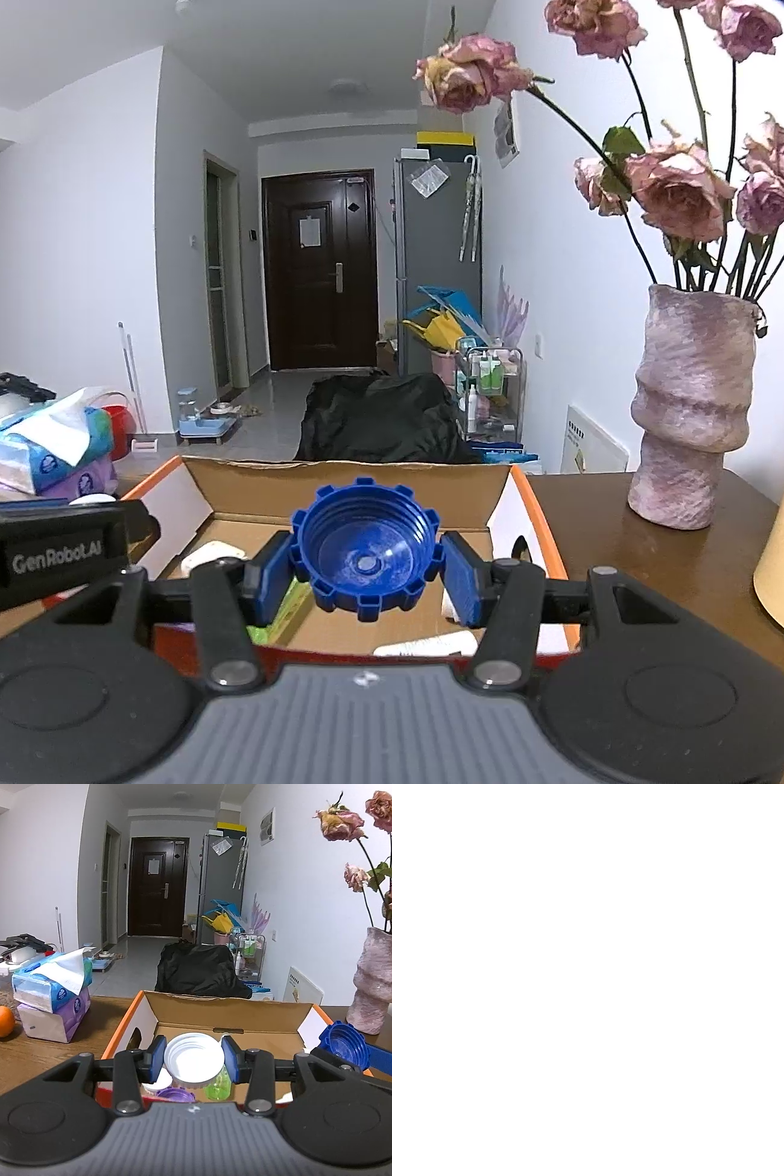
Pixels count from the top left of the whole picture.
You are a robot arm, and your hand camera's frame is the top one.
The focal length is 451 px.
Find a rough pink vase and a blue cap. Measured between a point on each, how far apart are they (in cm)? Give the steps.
Rough pink vase: at (688, 415), depth: about 33.5 cm
Blue cap: at (368, 549), depth: about 14.7 cm
Gap across the image: about 29.7 cm
Depth gap = 33.5 - 14.7 = 18.8 cm
Total distance = sqrt(gap across the image^2 + depth gap^2) = sqrt(29.7^2 + 18.8^2) = 35.2 cm
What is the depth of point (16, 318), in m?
2.389
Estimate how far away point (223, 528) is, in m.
0.422
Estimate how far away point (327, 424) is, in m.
1.440
